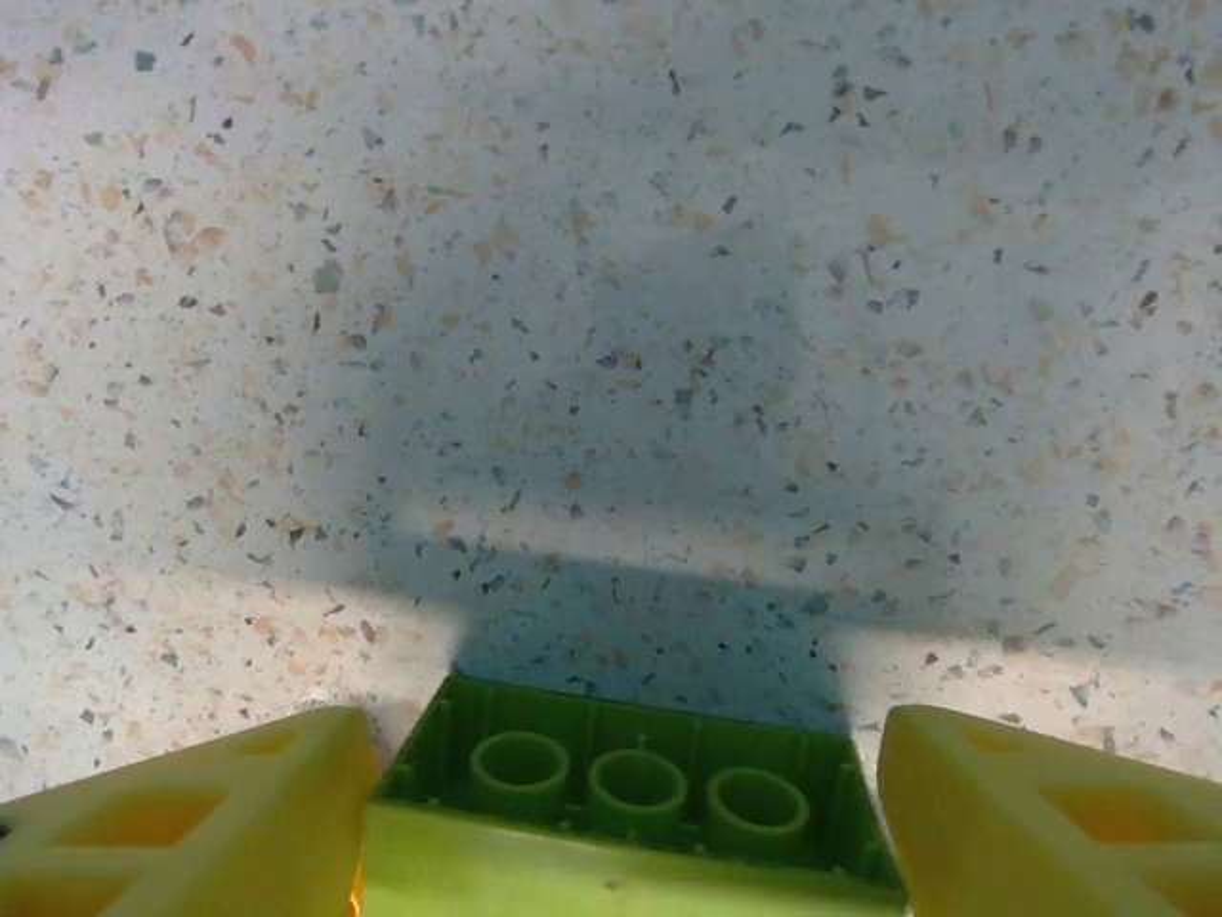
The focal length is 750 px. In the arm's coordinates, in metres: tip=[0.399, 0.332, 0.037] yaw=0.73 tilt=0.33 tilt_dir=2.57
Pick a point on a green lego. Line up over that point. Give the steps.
Green lego: at (631, 784)
Where the gripper would land: (627, 730)
Gap right in the picture ≈ 0.001 m
Gap up in the picture ≈ -0.006 m
Picture right, in the arm's axes = (cos(yaw), sin(yaw)) = (cos(0.73), sin(0.73)) = (0.745, 0.667)
Picture up, in the arm's axes = (-sin(yaw), cos(yaw)) = (-0.667, 0.745)
Move = gap right × picture right + gap up × picture up = 0.001 × (0.745, 0.667) + (-0.006) × (-0.667, 0.745) = (0.005, -0.004) m
Goal = tip + move = (0.399, 0.332) + (0.005, -0.004) = (0.404, 0.328) m
Length of the move = √(0.005² + (-0.004)²) = 0.006 m
Lined up before moving (within 0.02 m)? 0.006 < 0.02, so yes
